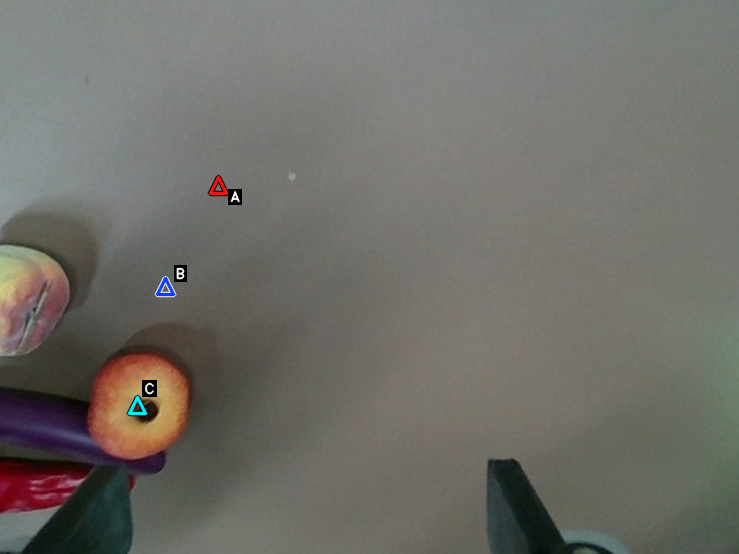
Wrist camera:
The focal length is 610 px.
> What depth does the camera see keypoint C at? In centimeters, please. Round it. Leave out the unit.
42
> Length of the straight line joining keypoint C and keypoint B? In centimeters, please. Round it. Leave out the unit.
9
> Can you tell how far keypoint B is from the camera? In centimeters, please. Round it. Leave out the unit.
45
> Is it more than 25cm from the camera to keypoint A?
yes
